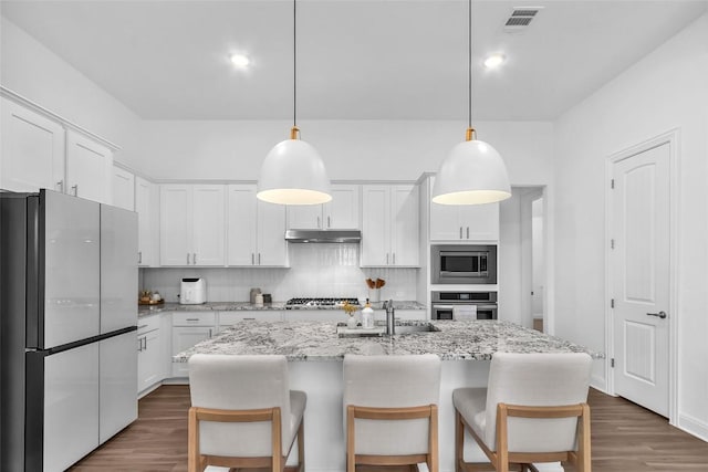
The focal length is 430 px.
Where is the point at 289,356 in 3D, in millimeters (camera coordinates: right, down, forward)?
(-310, 578, 2047)

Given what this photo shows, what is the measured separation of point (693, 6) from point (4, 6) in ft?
15.1

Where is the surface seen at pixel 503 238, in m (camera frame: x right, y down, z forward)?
(2.13, 0.03, 6.07)

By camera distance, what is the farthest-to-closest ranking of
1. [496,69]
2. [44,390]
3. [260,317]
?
[260,317]
[496,69]
[44,390]

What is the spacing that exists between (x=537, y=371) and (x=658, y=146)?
268 cm

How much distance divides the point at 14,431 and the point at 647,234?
465 centimetres

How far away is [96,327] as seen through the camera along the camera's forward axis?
2896 millimetres

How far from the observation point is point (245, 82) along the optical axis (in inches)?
157

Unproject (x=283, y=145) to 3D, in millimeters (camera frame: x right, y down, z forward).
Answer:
(-362, -468, 2201)

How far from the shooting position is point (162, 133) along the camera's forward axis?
16.8 ft

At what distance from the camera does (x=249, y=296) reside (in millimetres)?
5145

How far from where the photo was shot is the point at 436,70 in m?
3.75

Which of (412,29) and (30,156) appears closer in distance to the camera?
(30,156)

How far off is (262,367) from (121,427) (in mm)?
2109

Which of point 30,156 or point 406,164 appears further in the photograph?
point 406,164

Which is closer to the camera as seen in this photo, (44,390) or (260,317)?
(44,390)

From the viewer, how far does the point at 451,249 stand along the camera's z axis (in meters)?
4.59

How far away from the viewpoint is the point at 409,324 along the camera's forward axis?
3.16 meters

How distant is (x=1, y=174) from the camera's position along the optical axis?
93.6 inches

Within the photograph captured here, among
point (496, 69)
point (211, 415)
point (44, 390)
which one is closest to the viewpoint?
point (211, 415)

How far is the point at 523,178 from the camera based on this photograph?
5156 mm

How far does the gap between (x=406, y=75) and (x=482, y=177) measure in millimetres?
2061

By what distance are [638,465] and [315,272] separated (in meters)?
3.51
